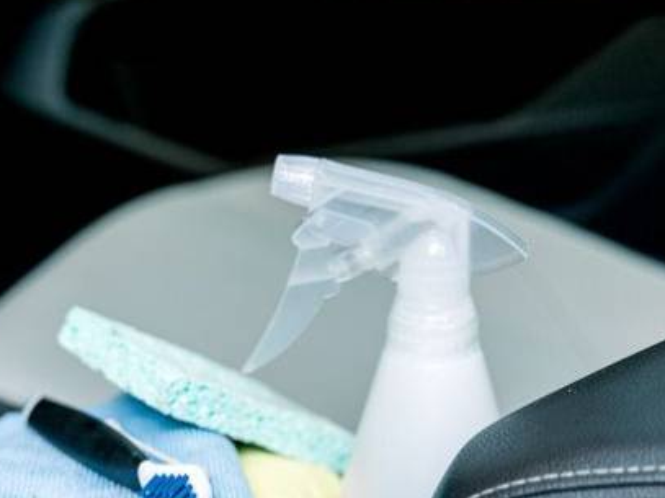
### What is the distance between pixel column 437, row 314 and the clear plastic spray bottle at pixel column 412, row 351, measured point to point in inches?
0.7 inches

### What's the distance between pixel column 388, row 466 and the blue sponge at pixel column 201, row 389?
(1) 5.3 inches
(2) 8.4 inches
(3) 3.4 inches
(3)

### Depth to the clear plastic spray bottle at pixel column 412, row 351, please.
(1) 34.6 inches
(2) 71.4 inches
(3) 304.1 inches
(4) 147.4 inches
(1)

